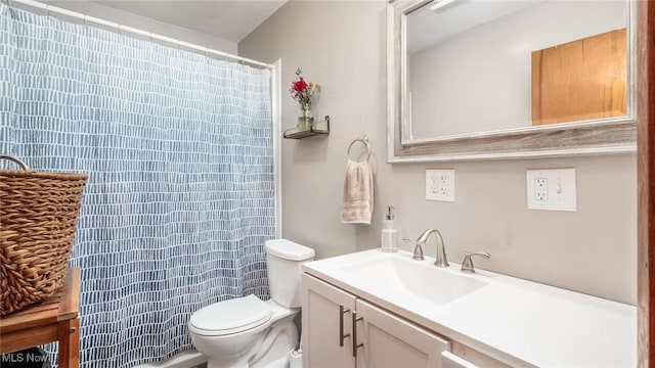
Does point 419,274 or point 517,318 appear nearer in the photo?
point 517,318

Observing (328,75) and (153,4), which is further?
(153,4)

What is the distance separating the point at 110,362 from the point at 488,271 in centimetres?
182

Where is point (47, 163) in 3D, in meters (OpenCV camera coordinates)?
(-1.28, -0.10, 1.39)

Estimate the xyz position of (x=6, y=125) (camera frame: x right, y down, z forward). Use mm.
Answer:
(-1352, -248, 1283)

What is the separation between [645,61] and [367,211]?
1.17 m

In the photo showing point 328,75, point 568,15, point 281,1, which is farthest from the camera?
point 281,1

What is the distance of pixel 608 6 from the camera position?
85cm

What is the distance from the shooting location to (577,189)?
0.89 metres

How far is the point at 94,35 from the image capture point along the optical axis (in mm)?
1514

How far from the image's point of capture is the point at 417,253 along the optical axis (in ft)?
4.11

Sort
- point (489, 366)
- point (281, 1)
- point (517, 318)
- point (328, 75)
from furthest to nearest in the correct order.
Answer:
point (281, 1) > point (328, 75) > point (517, 318) > point (489, 366)

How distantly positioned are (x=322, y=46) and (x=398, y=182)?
1.01 meters

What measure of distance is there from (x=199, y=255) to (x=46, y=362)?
1.06 m

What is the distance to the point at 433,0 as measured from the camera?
125cm

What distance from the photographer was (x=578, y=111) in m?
0.89

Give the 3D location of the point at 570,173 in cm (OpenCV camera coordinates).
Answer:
(72, -3, 90)

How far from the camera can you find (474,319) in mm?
732

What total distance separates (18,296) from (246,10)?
2.31 meters

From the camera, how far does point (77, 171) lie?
146 centimetres

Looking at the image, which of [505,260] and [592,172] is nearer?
[592,172]

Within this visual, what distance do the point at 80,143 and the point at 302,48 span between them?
136cm

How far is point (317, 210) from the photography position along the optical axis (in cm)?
190
